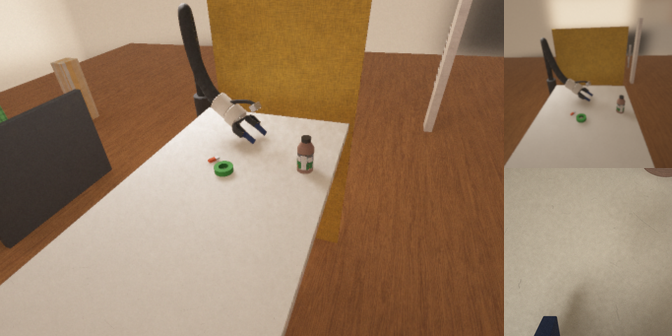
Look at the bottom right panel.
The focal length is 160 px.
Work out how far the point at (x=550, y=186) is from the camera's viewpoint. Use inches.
Around 7.7 inches.
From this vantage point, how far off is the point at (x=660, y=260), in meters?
It's about 0.136 meters away.
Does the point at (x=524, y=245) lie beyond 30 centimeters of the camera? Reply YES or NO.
NO
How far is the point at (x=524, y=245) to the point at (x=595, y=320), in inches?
Roughly 3.5 inches in a straight line.
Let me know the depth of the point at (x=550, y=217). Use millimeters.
Approximately 168 millimeters.
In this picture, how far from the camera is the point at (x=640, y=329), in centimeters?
Maybe 10.7 centimeters.
